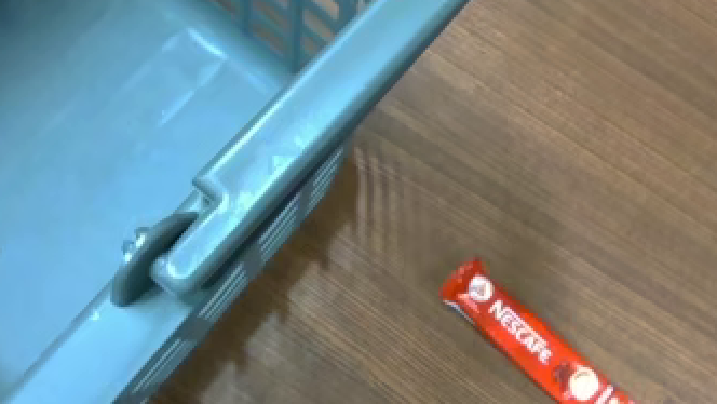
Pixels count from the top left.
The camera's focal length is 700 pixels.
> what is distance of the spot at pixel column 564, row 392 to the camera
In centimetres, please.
40.1
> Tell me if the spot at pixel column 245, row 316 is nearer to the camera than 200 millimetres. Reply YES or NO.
NO.
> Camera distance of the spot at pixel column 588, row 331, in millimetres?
420
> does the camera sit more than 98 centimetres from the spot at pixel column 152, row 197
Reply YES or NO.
NO.
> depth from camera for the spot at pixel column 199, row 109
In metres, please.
0.419
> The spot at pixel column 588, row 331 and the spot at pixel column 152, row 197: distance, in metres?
0.269
